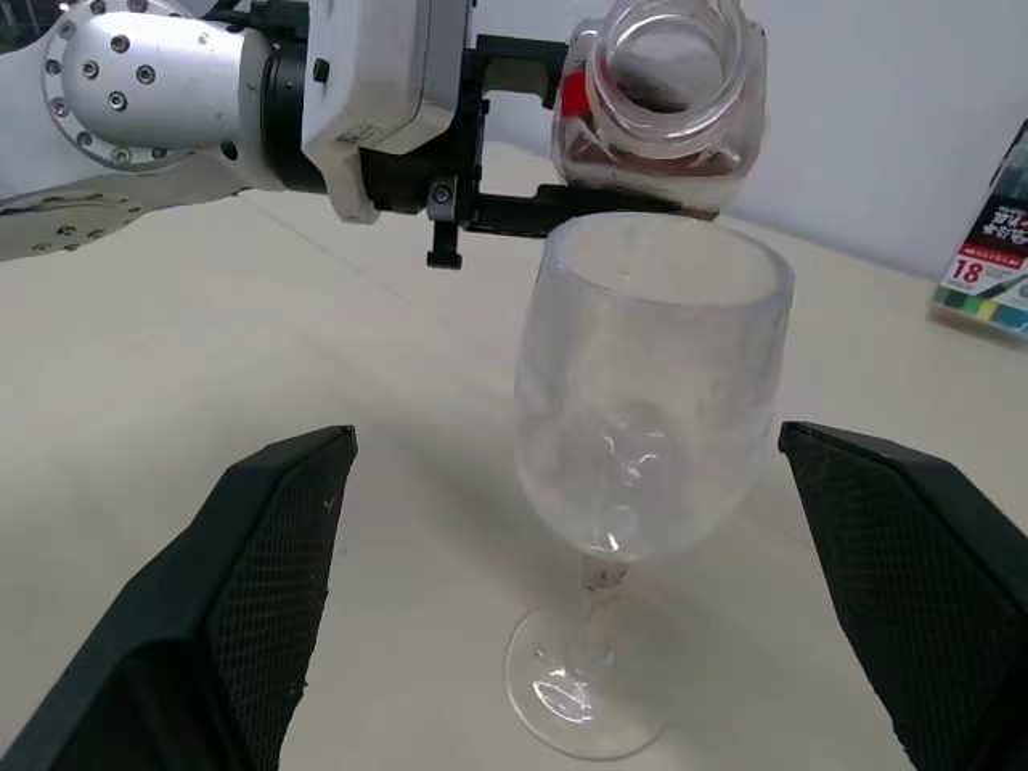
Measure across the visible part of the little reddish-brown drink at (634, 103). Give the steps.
Actual size ≈ 5.3 cm
Endpoints: (556, 102), (763, 107)
Size in the image = √((763 - 556)² + (107 - 102)²) = 207 px
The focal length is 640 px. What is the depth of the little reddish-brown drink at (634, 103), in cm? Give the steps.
Distance = focal length · actual size / size in the image = 640 · 5.3 / 207 = 16.4 cm
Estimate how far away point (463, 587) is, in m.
0.28
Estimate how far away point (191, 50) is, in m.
0.19
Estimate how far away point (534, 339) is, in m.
0.15
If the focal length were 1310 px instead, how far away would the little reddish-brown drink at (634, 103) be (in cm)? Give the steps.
Distance = focal length · actual size / size in the image = 1310 · 5.3 / 207 = 33.5 cm
